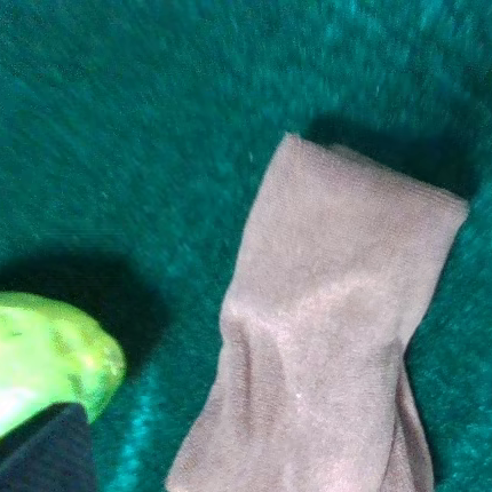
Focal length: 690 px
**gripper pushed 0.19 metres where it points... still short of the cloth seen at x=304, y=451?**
no

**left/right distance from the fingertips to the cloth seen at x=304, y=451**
left: 0.020 metres

